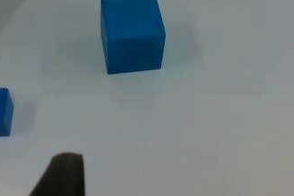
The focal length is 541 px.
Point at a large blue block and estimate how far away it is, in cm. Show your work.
Location: (132, 32)
Edges: (102, 36), (165, 29)
Size in the image = sqrt((165 - 102)**2 + (36 - 29)**2) = 63 px
Physical size ~ 5.3 cm
Depth = focal length * physical size / size in the image = 541 * 5.3 / 63 = 45.5 cm
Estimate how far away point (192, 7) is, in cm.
53.7
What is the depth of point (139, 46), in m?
0.459
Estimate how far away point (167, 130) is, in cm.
44.6
